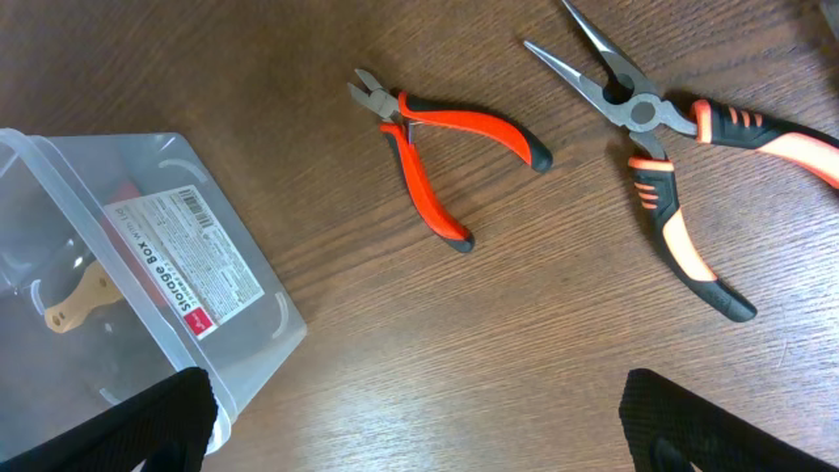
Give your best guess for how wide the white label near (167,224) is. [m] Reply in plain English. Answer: From the image, the width of the white label near (167,224) is estimated at 0.081 m.
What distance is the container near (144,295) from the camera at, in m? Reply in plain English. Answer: The container near (144,295) sits 0.206 m from the camera.
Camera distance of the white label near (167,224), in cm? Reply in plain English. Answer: The range from the camera to the white label near (167,224) is 23.6 cm.
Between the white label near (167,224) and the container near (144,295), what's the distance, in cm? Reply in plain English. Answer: The real-world distance between the white label near (167,224) and the container near (144,295) is approximately 4.7 cm.
